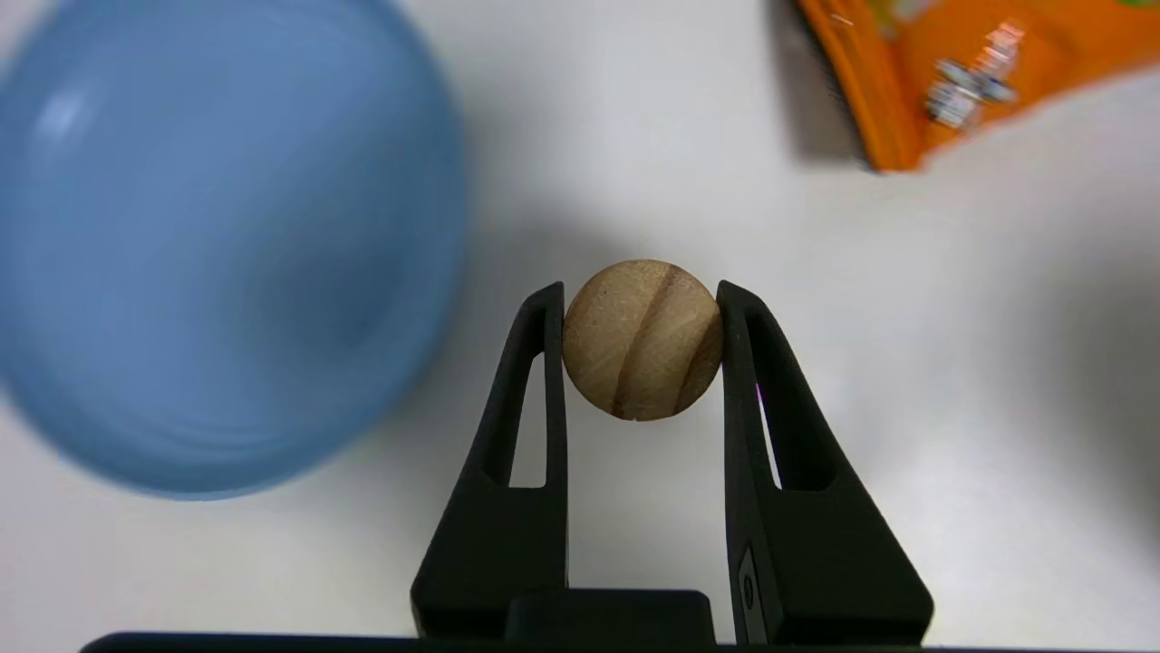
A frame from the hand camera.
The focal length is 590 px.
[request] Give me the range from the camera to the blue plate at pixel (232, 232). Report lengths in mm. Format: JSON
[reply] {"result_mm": 238}
